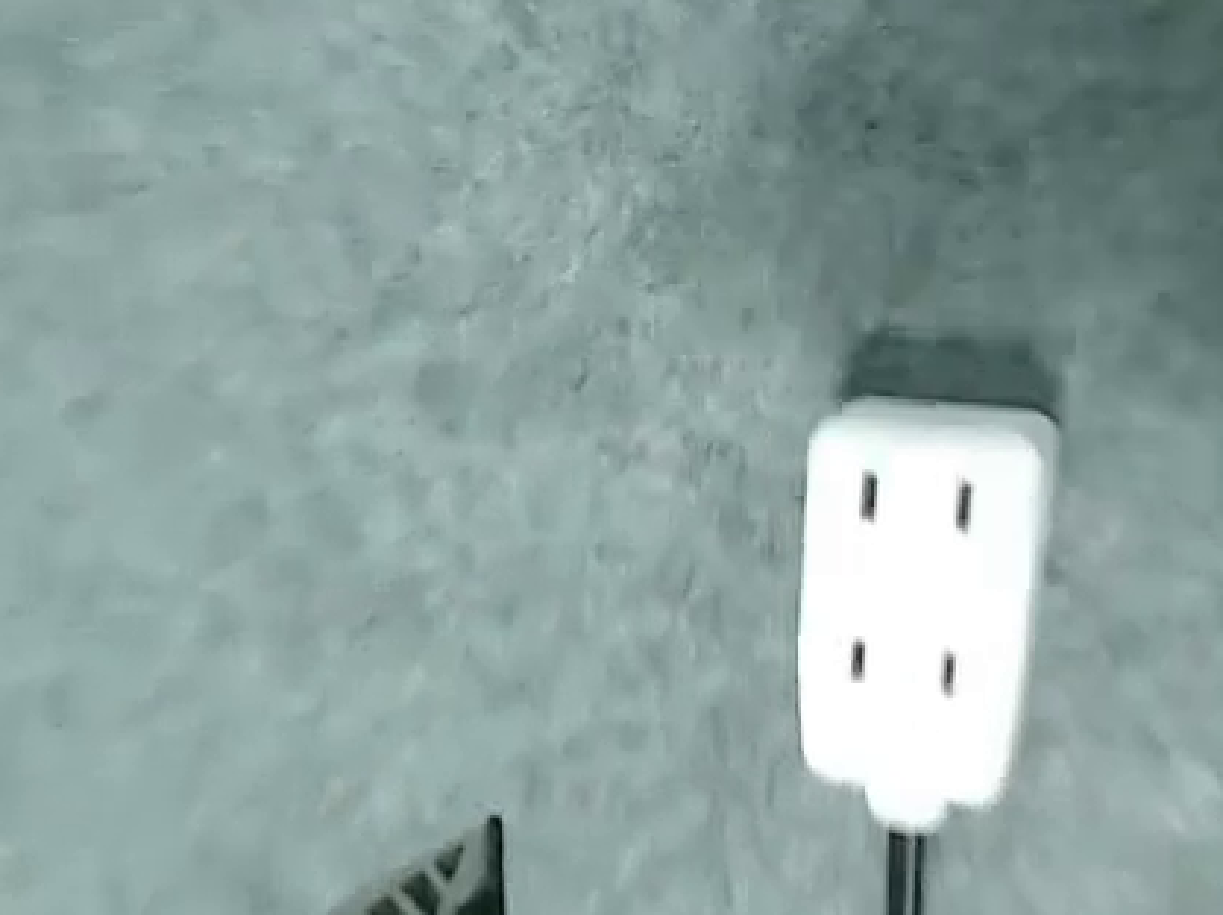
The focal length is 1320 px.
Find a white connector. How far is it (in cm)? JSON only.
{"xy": [925, 491], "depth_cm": 17.3}
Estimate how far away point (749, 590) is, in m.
0.21
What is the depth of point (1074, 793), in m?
0.20
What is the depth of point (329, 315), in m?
0.23
